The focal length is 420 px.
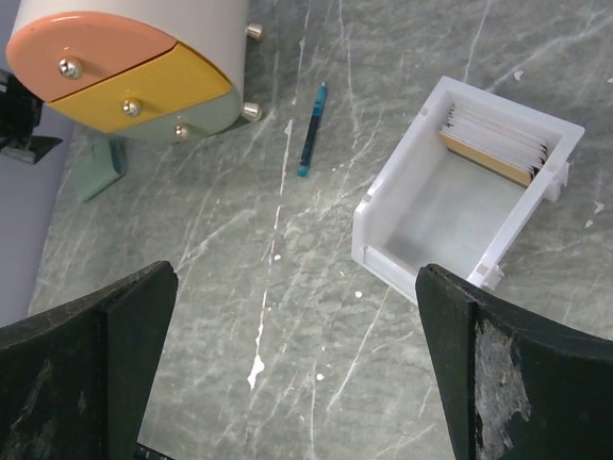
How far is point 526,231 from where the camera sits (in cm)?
36.7

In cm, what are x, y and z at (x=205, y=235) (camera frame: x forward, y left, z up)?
(56.0, 13.4, -0.8)

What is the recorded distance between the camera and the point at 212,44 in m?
0.423

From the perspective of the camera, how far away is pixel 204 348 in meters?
0.521

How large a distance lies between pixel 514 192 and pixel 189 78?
0.340 metres

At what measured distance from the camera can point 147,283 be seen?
0.415 ft

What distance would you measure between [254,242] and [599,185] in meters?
0.358

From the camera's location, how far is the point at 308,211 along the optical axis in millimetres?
487

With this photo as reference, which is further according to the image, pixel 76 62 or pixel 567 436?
pixel 76 62

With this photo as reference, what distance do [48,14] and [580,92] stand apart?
0.483 m

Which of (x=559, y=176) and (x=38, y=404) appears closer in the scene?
(x=38, y=404)

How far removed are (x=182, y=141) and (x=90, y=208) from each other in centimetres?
22.0

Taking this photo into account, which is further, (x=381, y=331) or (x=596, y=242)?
(x=381, y=331)

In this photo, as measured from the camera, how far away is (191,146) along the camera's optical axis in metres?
0.613

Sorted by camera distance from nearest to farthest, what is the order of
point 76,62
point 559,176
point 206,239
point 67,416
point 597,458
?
point 597,458 → point 67,416 → point 559,176 → point 76,62 → point 206,239

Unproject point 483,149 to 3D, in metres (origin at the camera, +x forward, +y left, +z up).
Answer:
(0.345, -0.148, 0.067)

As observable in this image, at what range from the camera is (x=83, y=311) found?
0.327 feet

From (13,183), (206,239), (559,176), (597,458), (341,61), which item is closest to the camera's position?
(597,458)

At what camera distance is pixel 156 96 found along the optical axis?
465 millimetres

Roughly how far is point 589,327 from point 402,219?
18.1 centimetres

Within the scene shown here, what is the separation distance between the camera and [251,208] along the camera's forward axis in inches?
20.89

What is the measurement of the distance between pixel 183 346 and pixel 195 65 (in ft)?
1.116

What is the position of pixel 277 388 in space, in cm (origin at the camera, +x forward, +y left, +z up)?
(45.9, 3.2, -17.2)
